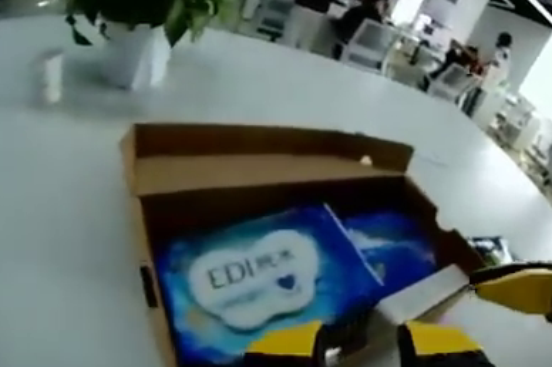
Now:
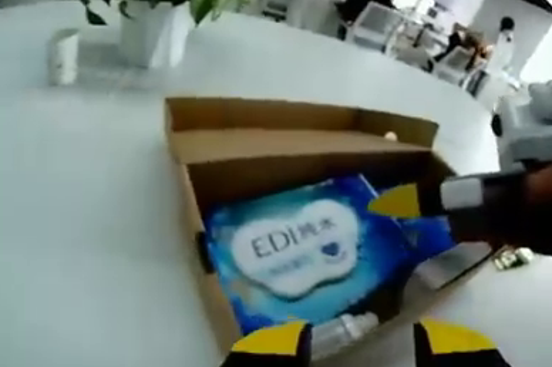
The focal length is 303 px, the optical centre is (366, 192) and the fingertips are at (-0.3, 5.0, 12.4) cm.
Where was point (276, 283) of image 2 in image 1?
[231, 315]
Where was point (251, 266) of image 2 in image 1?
[206, 297]
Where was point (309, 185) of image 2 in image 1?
[271, 215]
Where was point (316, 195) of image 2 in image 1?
[277, 225]
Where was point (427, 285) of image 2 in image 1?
[390, 321]
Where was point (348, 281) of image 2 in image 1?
[304, 315]
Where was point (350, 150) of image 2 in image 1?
[317, 177]
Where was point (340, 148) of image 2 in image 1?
[307, 176]
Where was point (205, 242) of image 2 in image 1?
[156, 274]
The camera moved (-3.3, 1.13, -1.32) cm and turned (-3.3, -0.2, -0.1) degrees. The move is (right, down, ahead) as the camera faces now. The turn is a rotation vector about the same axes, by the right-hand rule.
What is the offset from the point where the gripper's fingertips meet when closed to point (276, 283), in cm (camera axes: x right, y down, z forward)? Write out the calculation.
In image 1: (231, 315)
Lens distortion: too large to triangulate
Depth by eye: about 21.1 cm
Right of the camera: about -6.7 cm
Down from the camera: about 6.8 cm
From the fingertips = (right, down, depth) - fingertips = (-6.7, 6.8, 21.1) - (-0.3, 5.0, 12.4) = (-6.4, 1.8, 8.7) cm
Would closing now pinch that exact spot? no
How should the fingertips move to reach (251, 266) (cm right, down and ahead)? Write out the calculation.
In image 1: (206, 297)
Lens distortion: too large to triangulate
Depth by eye: about 21.2 cm
Right of the camera: about -8.7 cm
Down from the camera: about 5.6 cm
From the fingertips = (right, down, depth) - fingertips = (-8.7, 5.6, 21.2) - (-0.3, 5.0, 12.4) = (-8.4, 0.6, 8.8) cm
Would closing now pinch that exact spot? no
